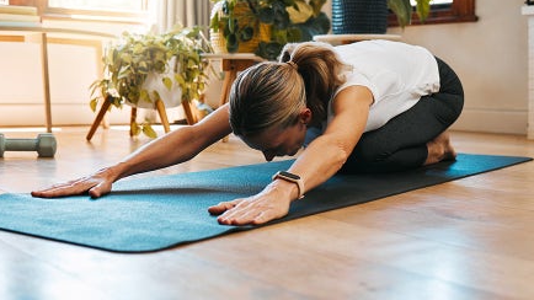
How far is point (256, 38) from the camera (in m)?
3.72
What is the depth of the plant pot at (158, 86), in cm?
360.7
